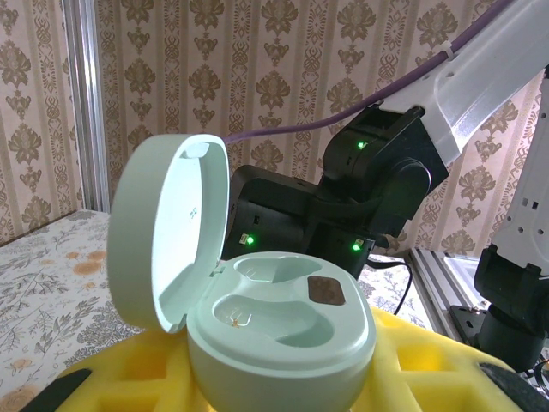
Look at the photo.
1. At what distance from the camera does the spot at pixel column 229, row 323 appear? In millimetres, please. Digits only.
69
2. At what distance from the camera does the spot at pixel column 21, row 26 appear? In millimetres, please. Digits only.
566
3. At what distance from the camera does the spot at pixel column 400, row 145 appear? In millimetres, please. Digits only.
227
4. At what distance from the camera does the spot at pixel column 121, row 111 appear? In millimetres, please. Digits only.
727
5. At what distance from the camera does the spot at pixel column 506, row 269 appear? In millimetres, please. Digits only.
364
6. At what distance from the camera does the spot at pixel column 330, row 165 appear? In millimetres, please. Digits only.
265
7. What's the z-distance of the spot at pixel column 332, row 85 from the camera? In millimetres, please. Digits only.
640
